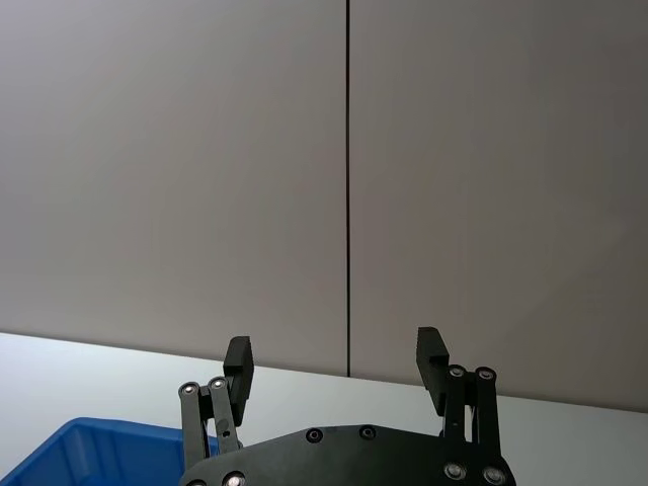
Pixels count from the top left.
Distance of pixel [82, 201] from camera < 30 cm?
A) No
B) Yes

A) No

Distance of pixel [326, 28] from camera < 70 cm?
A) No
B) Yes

B) Yes

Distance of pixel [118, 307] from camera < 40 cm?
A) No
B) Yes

A) No

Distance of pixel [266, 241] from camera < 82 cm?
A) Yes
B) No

A) Yes

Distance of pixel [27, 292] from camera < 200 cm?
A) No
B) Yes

B) Yes

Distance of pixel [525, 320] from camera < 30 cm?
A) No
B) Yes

A) No

